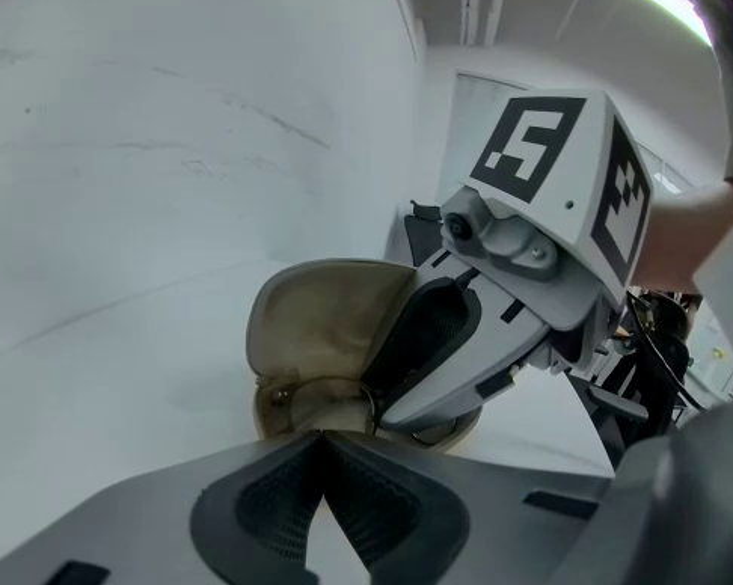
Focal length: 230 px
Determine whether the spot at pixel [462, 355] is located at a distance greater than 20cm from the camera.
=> no
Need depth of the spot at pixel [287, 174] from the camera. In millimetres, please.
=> 512mm
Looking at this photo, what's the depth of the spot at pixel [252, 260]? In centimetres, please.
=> 47.9cm
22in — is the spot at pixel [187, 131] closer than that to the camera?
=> yes
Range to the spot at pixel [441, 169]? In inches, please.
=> 75.4in
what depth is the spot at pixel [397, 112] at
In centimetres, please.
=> 121.5cm
